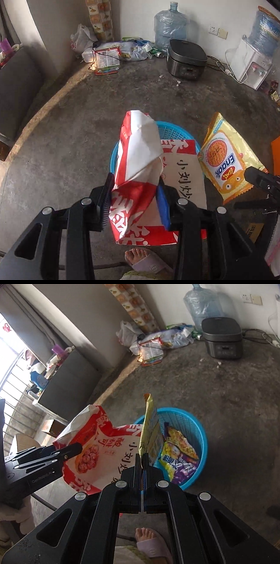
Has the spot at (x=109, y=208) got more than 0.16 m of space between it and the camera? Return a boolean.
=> False
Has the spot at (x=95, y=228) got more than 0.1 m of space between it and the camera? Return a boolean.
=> False
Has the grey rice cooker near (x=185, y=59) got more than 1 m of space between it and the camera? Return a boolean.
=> False
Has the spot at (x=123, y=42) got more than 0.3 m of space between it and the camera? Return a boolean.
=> True
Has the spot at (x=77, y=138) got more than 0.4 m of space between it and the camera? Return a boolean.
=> True
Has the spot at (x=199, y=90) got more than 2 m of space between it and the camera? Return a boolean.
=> False
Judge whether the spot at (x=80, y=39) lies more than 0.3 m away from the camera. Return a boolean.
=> True
